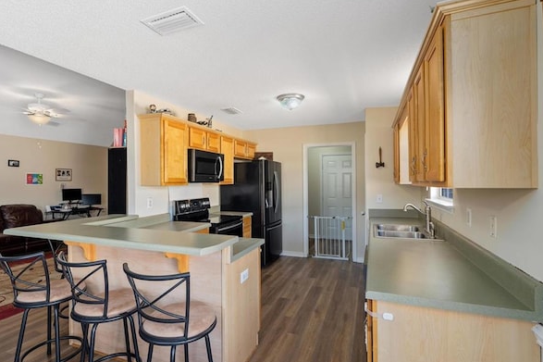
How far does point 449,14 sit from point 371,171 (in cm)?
290

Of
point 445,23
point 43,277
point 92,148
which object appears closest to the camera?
point 445,23

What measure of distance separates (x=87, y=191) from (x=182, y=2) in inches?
291

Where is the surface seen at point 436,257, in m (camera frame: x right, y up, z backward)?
(1.13, -0.53, -1.92)

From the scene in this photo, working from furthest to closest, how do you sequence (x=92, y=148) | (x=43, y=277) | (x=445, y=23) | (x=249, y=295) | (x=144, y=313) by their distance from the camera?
(x=92, y=148) > (x=43, y=277) > (x=249, y=295) > (x=144, y=313) > (x=445, y=23)

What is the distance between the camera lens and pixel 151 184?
3.05 metres

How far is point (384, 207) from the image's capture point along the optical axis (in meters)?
3.91

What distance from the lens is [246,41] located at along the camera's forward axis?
2.00m

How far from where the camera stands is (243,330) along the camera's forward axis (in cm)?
211

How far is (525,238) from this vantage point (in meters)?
1.23

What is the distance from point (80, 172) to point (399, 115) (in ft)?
25.1

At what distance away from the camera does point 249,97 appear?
3.35m

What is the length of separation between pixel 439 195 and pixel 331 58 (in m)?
1.92

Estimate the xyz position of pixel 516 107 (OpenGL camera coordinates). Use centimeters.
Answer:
(101, 30, -116)

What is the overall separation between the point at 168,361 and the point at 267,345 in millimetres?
809

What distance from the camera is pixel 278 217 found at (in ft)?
16.9

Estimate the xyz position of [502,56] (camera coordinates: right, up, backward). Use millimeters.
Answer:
(966, 523, -1174)

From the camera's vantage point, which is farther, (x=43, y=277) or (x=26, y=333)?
(x=43, y=277)

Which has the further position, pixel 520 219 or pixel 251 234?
pixel 251 234

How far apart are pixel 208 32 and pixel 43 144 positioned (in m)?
6.56

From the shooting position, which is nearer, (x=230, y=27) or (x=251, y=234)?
(x=230, y=27)

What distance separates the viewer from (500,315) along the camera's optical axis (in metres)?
1.17

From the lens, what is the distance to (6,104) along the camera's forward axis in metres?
4.63
